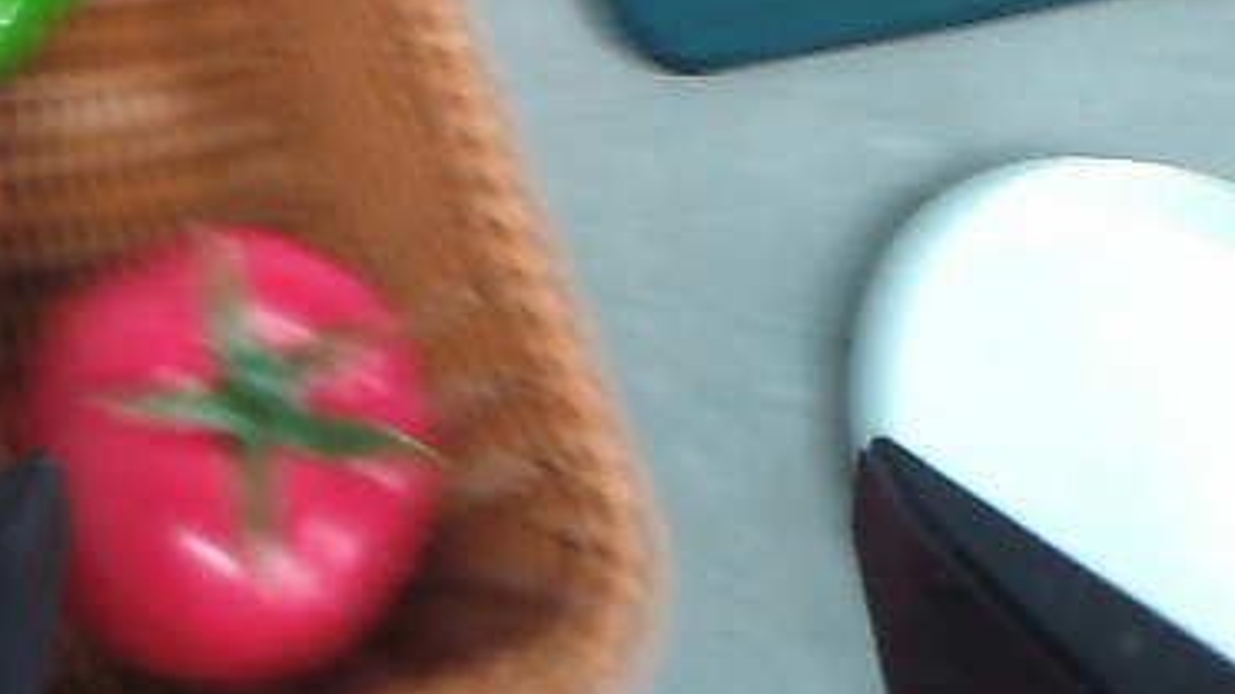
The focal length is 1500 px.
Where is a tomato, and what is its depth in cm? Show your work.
Position in the image: (224, 393)
Edges: (175, 242), (296, 670)
Apparent span = sqrt((296 - 175)**2 + (670 - 242)**2) = 445 px
Actual span ~ 8.1 cm
Depth = focal length * actual span / apparent span = 1500 * 8.1 / 445 = 27.3 cm
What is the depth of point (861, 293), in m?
0.41
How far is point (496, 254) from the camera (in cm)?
31.3
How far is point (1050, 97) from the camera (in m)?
0.46
